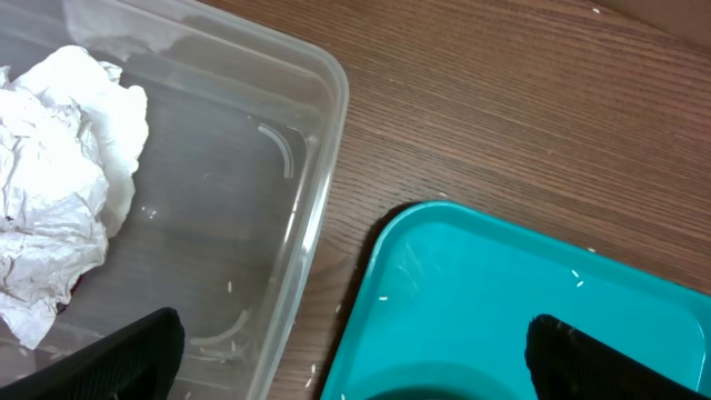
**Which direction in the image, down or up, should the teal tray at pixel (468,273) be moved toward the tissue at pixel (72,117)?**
Up

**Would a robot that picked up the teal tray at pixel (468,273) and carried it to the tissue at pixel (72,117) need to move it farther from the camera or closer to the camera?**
Closer

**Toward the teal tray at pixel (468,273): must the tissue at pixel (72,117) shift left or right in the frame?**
Right

